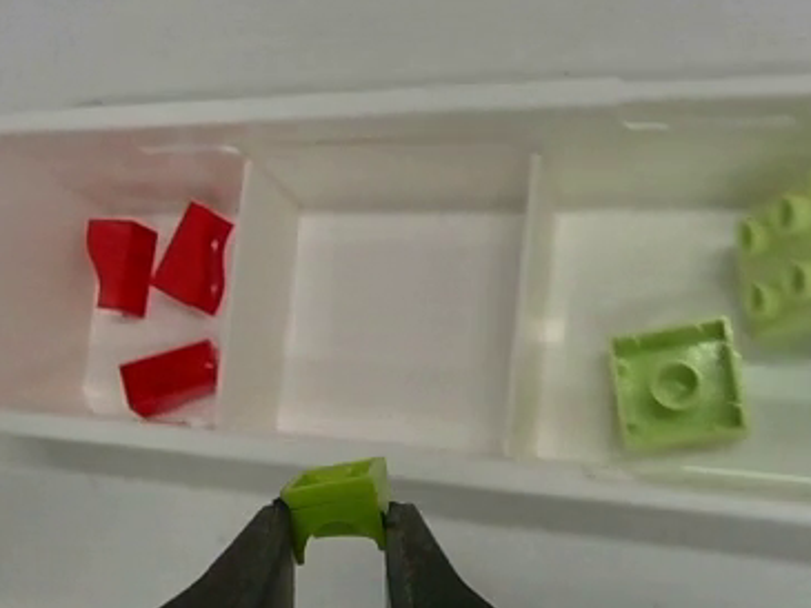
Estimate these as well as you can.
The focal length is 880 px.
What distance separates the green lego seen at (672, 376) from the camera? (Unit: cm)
about 23.4 cm
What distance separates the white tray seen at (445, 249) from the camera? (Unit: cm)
about 27.8 cm
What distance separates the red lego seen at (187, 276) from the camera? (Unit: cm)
about 29.1 cm
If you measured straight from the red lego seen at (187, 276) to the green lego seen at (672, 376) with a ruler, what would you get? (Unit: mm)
about 156 mm
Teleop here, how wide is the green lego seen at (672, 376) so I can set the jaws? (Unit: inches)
about 1.2 in
